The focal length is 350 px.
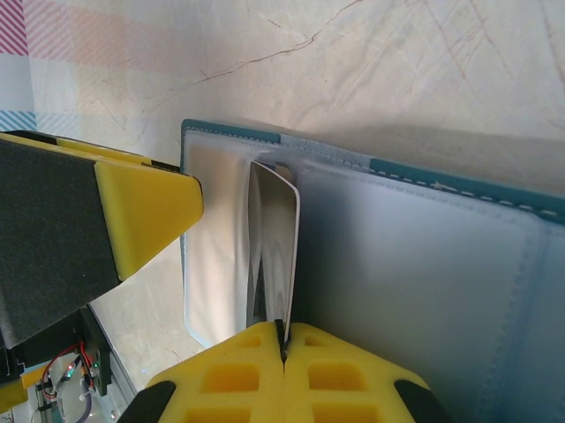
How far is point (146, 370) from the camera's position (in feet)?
0.879

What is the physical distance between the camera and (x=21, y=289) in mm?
93

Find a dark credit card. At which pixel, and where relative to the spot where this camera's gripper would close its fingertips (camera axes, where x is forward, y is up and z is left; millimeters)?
(275, 247), offset (13, 25, 2)

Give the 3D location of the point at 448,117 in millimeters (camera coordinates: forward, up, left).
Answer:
(73, 20, -36)

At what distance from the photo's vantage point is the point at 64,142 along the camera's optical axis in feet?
0.476

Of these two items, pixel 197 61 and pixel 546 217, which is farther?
pixel 197 61

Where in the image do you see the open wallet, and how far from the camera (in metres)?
[424,264], 0.076 metres

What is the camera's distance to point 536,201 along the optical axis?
0.062 m

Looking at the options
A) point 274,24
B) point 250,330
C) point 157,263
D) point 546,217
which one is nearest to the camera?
point 546,217

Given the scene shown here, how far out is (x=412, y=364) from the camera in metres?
0.081

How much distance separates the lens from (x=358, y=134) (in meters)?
0.091

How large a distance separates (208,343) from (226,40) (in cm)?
12.8

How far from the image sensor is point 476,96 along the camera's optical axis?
0.069 m

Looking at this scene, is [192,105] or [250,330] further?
[192,105]

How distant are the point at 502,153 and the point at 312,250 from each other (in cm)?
5.3

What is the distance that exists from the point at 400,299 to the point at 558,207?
0.036 metres

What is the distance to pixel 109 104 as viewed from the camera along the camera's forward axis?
251 millimetres

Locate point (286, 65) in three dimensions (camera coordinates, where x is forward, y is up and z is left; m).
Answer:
(0.108, 0.046, -0.003)

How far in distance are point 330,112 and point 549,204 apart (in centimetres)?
5.6
